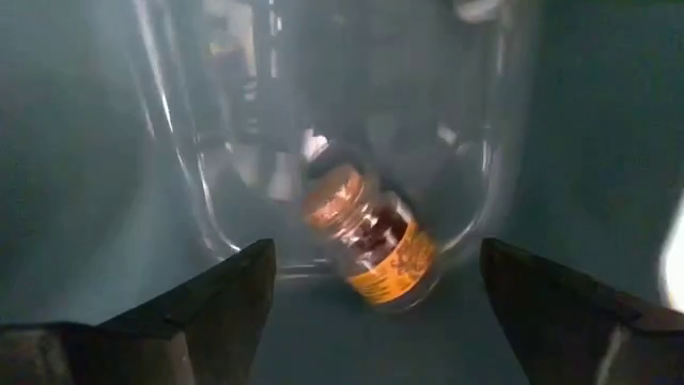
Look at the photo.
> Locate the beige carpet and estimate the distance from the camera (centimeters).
The camera can't see the beige carpet from here.
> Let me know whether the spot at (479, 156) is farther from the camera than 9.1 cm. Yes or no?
yes
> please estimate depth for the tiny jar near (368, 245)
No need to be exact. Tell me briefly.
The tiny jar near (368, 245) sits about 16 cm away.
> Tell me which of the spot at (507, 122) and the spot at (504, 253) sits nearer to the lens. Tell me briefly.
The spot at (504, 253) is nearer.
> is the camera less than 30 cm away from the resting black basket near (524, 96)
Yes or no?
I can't find the resting black basket in this picture.
